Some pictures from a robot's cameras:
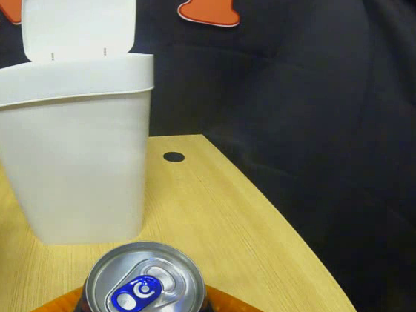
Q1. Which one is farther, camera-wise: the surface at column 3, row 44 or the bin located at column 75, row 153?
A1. The more distant is the surface at column 3, row 44.

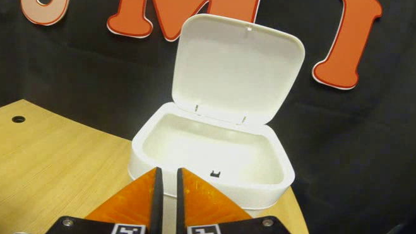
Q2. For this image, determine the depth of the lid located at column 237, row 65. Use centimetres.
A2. Estimated at 31.8 centimetres.

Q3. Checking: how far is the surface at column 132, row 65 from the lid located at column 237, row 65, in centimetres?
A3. ~28.4 centimetres

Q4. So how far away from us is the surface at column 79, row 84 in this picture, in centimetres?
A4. Depth: 51.1 centimetres.

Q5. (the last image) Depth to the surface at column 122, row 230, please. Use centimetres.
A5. It's roughly 6.9 centimetres from the lens.

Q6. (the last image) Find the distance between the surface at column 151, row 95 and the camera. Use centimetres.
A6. 50.7 centimetres.

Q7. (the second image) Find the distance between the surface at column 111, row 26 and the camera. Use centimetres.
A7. 39.4 centimetres.

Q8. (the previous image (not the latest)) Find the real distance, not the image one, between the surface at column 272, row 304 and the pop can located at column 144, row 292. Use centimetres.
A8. I get 23.7 centimetres.

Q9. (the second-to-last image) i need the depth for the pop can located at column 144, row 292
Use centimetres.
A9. I'd estimate 9.2 centimetres.

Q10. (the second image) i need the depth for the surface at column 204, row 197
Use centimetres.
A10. 11.8 centimetres, roughly.

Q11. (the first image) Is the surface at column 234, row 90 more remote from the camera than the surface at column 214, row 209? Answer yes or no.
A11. yes

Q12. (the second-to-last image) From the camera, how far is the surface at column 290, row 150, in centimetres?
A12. The surface at column 290, row 150 sits about 69.6 centimetres away.

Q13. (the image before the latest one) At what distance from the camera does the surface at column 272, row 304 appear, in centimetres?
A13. Roughly 24.2 centimetres from the viewpoint.

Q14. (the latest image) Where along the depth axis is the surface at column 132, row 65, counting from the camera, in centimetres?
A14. Close to 46.2 centimetres.

